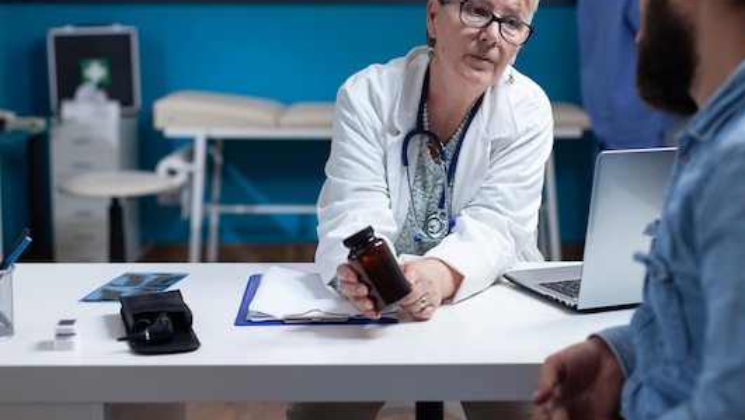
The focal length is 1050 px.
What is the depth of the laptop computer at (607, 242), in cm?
155.8
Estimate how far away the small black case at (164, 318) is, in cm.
153.2
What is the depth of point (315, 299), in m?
1.650
